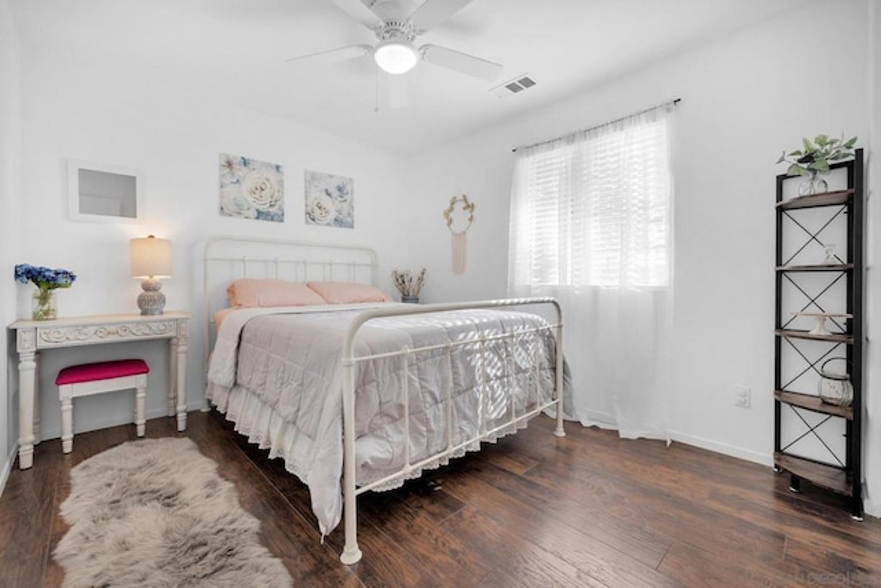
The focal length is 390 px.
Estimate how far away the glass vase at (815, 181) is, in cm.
189.7
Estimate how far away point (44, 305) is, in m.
2.352
